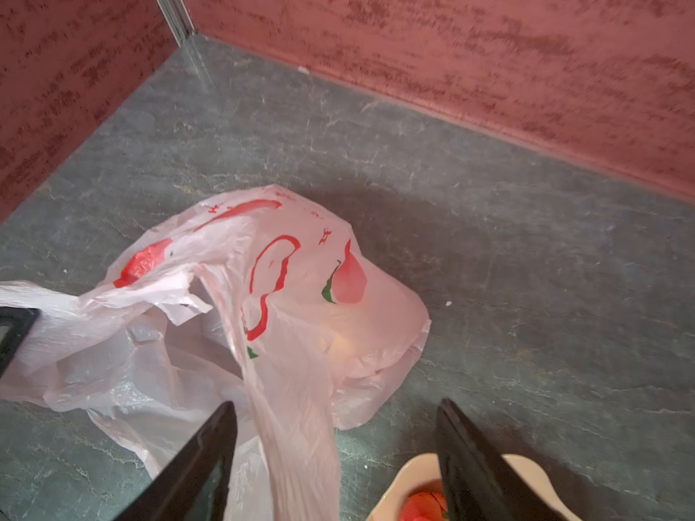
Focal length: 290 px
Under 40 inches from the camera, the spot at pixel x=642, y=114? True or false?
True.
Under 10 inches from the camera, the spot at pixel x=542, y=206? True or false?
False.
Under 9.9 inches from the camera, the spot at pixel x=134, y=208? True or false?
False.
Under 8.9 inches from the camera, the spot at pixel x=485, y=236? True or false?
False.
